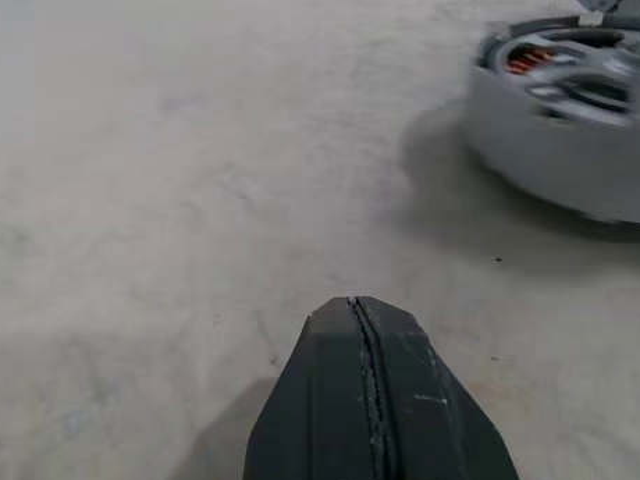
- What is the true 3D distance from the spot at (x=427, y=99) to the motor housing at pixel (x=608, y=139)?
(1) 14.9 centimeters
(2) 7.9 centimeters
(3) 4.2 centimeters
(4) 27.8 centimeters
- 2
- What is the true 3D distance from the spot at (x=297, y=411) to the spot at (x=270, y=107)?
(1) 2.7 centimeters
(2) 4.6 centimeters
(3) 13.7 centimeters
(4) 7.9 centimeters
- 3
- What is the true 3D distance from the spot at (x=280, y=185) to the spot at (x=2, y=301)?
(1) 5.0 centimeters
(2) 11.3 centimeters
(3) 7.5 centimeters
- 3
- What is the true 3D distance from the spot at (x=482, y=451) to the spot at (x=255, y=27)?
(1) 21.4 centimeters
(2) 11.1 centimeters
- 1
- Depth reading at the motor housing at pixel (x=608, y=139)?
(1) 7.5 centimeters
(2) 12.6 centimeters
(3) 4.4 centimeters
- 2
